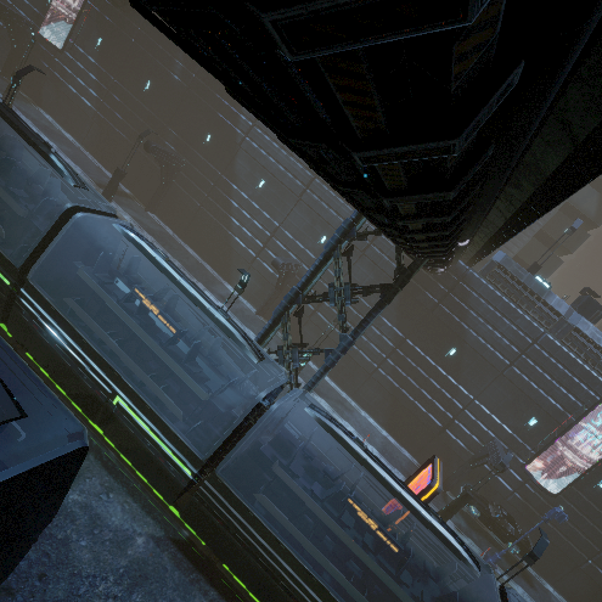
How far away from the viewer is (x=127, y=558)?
35.0 ft

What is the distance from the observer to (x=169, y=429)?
1120cm

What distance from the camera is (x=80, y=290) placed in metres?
14.9

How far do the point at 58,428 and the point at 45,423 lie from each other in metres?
0.40

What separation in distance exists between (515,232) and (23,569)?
14.4 meters

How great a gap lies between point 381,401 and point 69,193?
23.9m

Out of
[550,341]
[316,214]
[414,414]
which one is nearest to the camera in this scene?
[550,341]

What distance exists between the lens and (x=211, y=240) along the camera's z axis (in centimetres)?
3092

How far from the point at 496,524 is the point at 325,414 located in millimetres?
18745

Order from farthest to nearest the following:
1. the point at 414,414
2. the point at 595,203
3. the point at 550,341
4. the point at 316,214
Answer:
1. the point at 595,203
2. the point at 316,214
3. the point at 414,414
4. the point at 550,341

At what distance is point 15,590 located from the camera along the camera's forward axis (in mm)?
8767

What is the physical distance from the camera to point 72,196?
25428 mm

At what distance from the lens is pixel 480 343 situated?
24.1 m

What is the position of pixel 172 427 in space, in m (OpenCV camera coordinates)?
(-3.65, 3.65, 11.17)

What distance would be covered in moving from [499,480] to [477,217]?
2295 cm

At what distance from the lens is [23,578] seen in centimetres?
904

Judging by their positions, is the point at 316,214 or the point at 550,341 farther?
the point at 316,214

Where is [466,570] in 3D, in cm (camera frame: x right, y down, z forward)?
(857, 1396, 1835)

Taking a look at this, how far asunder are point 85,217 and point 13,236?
4890 mm

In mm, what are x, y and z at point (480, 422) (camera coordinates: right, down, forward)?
(11973, 8072, 24329)

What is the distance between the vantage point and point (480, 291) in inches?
946

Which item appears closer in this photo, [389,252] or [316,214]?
[389,252]

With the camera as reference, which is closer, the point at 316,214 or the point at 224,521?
the point at 224,521
